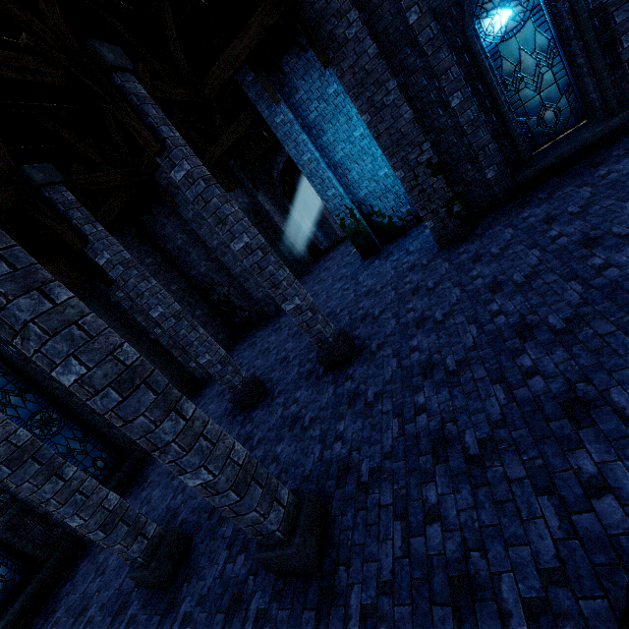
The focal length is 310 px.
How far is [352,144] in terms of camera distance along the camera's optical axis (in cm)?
1099

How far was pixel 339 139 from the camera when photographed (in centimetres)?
1098

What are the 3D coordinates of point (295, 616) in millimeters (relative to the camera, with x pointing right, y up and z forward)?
(-211, -3326, 3461)

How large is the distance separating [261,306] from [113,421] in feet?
38.8

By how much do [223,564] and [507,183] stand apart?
32.9 feet

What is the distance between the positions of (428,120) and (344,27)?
2.76 m

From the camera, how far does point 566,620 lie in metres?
2.24

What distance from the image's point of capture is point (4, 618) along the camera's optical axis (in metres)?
6.69

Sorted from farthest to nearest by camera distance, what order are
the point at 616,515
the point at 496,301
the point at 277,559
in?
the point at 496,301, the point at 277,559, the point at 616,515

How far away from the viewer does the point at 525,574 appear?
2562 millimetres

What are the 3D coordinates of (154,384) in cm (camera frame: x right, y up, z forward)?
(-163, -72, 321)

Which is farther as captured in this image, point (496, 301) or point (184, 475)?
point (496, 301)

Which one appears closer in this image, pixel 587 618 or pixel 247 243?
pixel 587 618

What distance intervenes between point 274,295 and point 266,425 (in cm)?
301

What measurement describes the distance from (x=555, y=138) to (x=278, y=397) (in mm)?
9401

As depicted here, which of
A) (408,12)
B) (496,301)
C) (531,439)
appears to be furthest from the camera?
(408,12)

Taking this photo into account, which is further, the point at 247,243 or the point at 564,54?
the point at 564,54

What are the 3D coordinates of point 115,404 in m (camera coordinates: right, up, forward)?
(-1.87, -0.85, 2.96)

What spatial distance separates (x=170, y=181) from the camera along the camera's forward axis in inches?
500

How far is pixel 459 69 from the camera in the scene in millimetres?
7164

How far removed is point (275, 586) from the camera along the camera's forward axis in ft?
12.8

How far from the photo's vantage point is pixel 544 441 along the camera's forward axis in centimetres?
324

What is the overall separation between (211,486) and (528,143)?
1000cm
